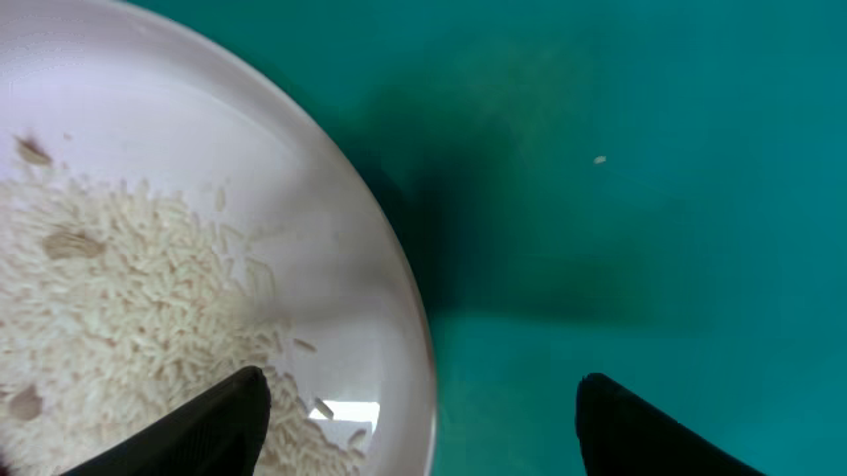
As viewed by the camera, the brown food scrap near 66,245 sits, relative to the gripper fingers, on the left.
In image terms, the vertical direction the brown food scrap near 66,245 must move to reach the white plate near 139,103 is up.
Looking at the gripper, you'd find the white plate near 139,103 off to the left in this shot.
